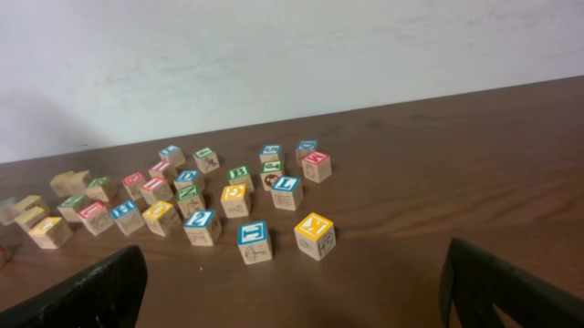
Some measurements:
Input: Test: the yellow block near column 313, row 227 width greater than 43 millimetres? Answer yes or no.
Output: no
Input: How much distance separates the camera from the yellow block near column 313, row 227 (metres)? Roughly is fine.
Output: 0.30 metres
